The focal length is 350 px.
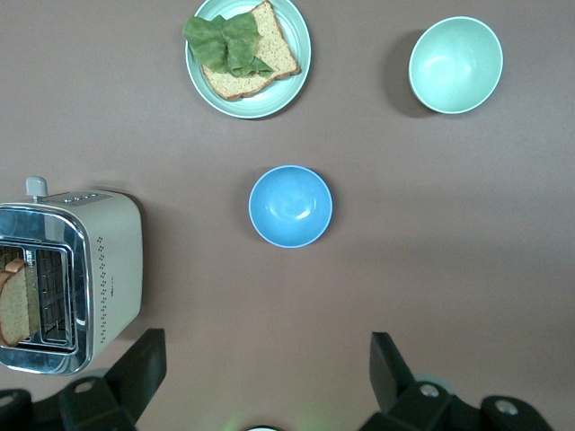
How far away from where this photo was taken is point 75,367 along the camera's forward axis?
498 mm

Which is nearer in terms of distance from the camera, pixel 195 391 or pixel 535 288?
pixel 535 288

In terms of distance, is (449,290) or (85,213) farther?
(449,290)

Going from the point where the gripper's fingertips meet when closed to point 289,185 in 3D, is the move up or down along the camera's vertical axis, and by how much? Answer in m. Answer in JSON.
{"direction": "up", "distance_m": 0.120}

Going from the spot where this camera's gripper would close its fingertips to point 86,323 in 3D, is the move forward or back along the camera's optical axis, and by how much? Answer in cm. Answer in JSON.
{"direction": "forward", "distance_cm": 32.0}

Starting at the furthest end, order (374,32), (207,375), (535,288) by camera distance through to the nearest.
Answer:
(207,375), (535,288), (374,32)

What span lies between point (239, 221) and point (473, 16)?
1.655 ft

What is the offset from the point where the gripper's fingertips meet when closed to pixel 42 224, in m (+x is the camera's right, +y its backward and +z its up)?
(-0.312, -0.285, 0.056)

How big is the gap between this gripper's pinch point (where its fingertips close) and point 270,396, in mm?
599

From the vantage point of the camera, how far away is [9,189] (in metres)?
0.630

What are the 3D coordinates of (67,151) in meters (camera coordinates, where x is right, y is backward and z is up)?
(-0.394, -0.612, 0.121)

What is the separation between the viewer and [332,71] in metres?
0.567

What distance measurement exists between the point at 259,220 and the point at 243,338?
241 millimetres

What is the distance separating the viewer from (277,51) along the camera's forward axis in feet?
1.776

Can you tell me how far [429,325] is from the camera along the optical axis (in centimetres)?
64.2

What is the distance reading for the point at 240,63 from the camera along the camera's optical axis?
0.534m

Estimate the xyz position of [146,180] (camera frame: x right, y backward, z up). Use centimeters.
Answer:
(-25.5, -61.7, 7.0)

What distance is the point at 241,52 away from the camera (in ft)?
1.739

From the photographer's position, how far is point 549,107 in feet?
1.844

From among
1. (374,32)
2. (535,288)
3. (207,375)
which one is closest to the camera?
(374,32)

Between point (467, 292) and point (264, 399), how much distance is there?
44.0cm

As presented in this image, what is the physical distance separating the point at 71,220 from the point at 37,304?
136mm

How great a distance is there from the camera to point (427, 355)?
653 millimetres

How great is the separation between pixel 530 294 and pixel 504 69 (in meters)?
0.391

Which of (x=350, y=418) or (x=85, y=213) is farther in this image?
(x=350, y=418)

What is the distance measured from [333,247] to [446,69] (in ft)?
1.129

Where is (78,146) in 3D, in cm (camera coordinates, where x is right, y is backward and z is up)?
(-37.3, -60.9, 12.8)
